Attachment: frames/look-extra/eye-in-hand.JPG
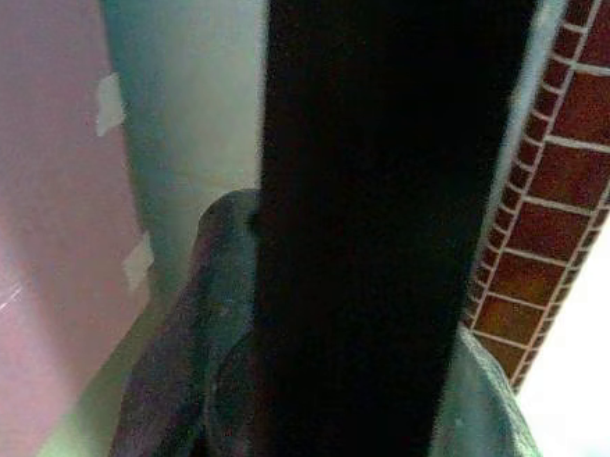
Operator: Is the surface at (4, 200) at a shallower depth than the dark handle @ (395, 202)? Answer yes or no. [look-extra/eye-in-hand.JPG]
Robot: No
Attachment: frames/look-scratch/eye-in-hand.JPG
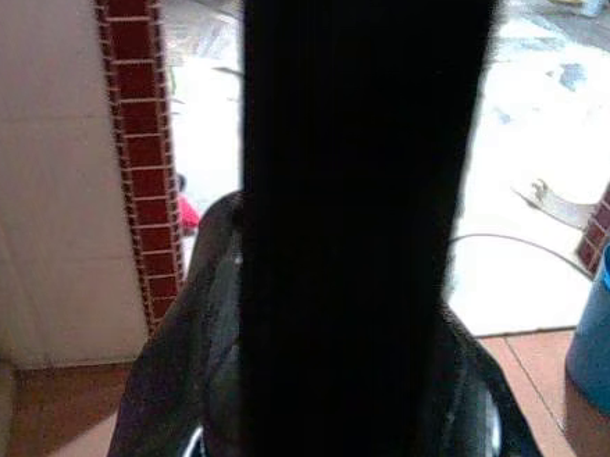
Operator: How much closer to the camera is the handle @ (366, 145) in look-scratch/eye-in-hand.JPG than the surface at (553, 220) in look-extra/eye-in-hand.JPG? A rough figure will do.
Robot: 35 centimetres
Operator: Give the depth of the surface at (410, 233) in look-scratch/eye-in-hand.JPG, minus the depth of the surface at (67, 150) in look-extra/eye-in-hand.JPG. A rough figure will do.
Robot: -29 centimetres
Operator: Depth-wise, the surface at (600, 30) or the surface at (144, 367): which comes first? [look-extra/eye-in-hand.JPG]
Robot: The surface at (144, 367)
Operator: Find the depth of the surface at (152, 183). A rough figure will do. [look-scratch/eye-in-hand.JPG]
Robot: 77 centimetres
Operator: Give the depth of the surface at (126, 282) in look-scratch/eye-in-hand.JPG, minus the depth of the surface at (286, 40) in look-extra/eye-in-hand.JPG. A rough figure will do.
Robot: 84 centimetres
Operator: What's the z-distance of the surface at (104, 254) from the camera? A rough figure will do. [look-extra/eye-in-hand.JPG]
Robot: 42 centimetres
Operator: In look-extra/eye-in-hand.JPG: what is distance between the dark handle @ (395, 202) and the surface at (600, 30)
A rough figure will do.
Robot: 34 centimetres
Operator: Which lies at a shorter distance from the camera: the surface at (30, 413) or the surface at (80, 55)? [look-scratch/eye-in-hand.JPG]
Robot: The surface at (80, 55)
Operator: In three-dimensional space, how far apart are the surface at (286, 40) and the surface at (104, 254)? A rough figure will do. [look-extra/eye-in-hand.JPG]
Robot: 40 centimetres
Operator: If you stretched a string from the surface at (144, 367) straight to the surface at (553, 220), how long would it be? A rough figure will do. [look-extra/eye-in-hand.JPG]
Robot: 39 centimetres
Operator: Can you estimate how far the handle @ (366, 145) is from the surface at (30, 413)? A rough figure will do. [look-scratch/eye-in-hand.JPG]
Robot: 103 centimetres
